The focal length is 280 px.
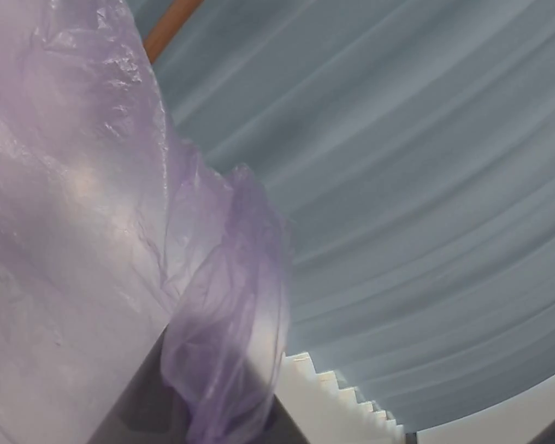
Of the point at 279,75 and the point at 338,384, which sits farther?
the point at 338,384

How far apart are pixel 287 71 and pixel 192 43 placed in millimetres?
178

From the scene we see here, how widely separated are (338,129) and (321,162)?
9.4cm

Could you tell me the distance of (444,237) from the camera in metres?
0.67

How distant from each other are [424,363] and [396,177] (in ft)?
2.81

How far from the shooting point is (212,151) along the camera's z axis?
597 millimetres

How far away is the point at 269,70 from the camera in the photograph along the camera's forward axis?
17.07 inches

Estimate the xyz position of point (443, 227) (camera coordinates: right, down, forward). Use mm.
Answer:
(400, 22, 669)

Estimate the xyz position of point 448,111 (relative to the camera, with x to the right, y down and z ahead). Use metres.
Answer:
(0.359, -0.205, 0.533)

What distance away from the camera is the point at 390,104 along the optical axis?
43.0 centimetres

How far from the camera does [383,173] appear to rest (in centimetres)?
59.4

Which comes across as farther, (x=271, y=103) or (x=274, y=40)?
(x=271, y=103)

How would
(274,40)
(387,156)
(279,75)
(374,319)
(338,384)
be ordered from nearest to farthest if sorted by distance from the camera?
1. (274,40)
2. (279,75)
3. (387,156)
4. (374,319)
5. (338,384)

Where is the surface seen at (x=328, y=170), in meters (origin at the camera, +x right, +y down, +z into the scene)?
(0.108, -0.104, 0.600)

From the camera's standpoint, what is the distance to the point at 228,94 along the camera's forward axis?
0.44 meters

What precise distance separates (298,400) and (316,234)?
686 millimetres

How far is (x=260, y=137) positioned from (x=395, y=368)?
1.06 metres

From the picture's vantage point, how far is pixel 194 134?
50.3cm

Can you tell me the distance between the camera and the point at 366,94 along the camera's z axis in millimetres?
447

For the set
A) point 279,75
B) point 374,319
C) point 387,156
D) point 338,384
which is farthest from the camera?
point 338,384

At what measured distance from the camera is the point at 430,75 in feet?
1.32

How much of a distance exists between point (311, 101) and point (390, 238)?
404mm
